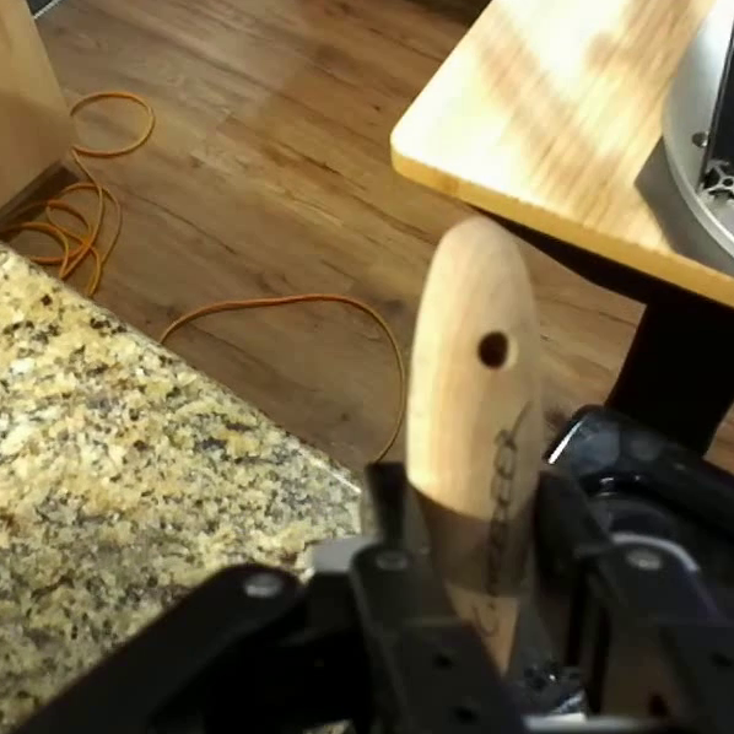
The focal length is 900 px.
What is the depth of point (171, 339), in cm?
154.2
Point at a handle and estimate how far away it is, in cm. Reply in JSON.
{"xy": [476, 424], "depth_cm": 14.7}
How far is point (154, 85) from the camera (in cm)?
185.4
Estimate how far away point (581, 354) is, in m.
1.472
